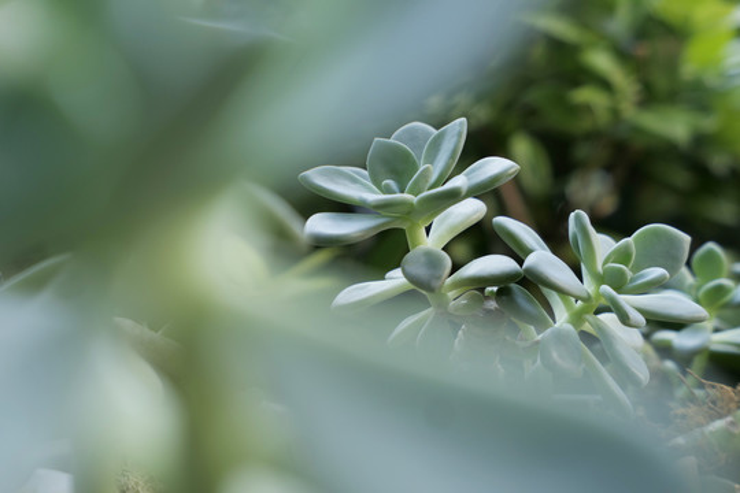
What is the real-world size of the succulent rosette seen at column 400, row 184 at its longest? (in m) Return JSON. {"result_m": 0.070}
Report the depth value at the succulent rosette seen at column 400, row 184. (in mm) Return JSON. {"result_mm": 355}
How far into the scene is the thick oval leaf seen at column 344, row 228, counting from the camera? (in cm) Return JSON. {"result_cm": 32.7}
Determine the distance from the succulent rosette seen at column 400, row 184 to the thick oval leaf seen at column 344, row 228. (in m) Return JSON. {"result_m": 0.037}
